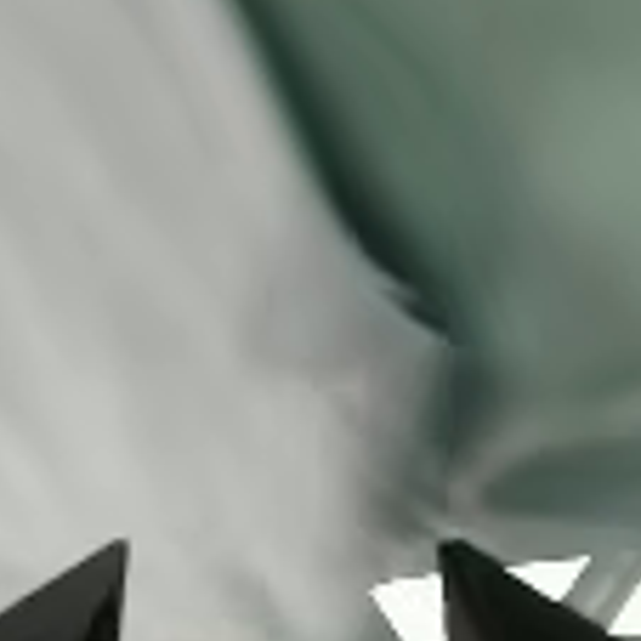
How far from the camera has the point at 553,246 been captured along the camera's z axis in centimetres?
14.9

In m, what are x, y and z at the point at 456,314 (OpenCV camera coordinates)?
(0.017, -0.001, 0.163)

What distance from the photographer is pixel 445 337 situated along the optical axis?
0.17m

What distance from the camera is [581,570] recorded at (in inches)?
6.89

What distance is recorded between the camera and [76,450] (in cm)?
23.4

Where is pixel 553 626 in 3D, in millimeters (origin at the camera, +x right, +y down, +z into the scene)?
(28, 38, 160)

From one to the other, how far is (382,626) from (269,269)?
66mm

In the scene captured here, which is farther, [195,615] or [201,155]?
[195,615]

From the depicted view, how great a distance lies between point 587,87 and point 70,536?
6.03 inches

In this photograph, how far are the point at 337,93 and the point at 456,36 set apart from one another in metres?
0.02

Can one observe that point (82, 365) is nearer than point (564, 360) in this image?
No

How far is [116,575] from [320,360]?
0.04 meters

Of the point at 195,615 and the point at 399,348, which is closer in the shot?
the point at 399,348

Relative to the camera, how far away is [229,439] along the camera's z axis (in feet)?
0.67

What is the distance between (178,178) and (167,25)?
2.3 cm

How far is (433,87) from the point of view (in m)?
0.15

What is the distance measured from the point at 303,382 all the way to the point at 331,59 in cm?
5.2

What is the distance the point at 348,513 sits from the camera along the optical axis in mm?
197

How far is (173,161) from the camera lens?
0.585 ft

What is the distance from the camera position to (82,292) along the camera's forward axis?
20.7cm

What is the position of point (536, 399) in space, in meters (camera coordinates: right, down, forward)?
(0.027, 0.010, 0.163)
